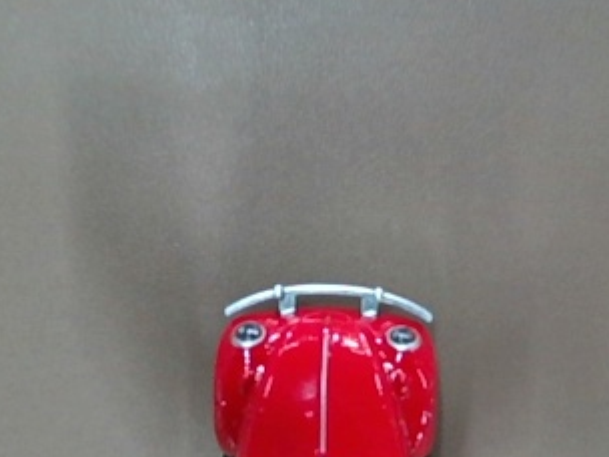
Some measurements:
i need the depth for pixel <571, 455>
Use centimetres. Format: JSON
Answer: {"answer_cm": 16.6}
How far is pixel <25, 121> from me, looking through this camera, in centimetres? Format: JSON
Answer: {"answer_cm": 17.0}
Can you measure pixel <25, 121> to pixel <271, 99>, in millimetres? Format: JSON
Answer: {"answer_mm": 52}
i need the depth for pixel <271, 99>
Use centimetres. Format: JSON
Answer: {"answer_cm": 16.7}
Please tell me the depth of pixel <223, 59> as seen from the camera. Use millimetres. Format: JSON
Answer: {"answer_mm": 168}
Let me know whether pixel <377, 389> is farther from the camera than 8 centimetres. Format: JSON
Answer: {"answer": true}
